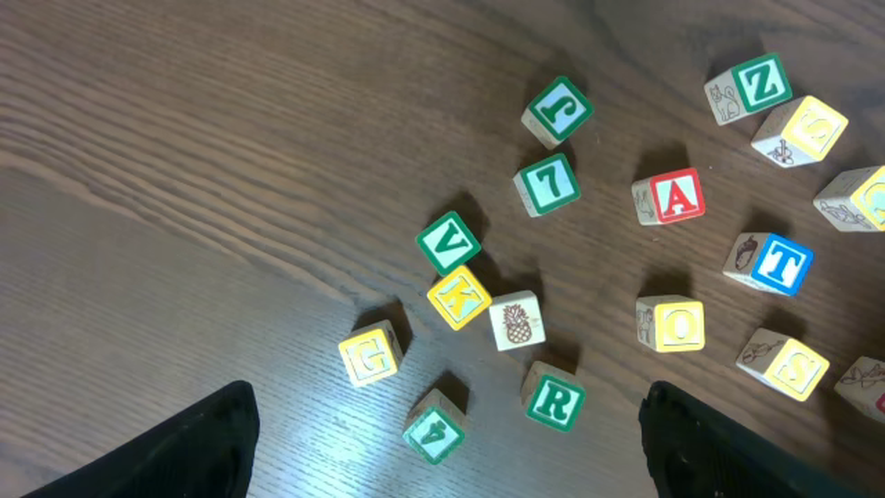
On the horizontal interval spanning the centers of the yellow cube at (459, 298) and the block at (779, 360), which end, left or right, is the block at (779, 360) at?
Right.
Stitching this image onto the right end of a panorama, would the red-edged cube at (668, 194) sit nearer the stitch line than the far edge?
No.
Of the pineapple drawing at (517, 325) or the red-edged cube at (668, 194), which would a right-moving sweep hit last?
The red-edged cube.
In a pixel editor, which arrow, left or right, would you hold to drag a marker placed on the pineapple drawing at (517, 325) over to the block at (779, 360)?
Right.
